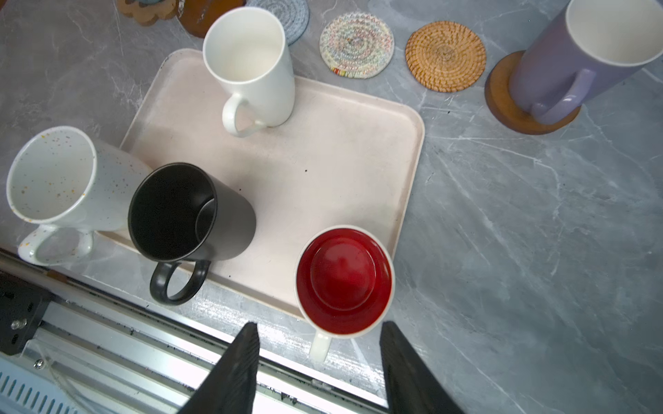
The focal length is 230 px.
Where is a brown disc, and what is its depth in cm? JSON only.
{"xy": [445, 50], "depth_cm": 32.2}
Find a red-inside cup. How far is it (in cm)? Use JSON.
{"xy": [344, 285], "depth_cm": 26.3}
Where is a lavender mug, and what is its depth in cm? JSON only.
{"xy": [576, 63], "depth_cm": 21.6}
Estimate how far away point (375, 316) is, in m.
0.19
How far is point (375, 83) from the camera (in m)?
0.33
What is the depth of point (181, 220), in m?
0.26
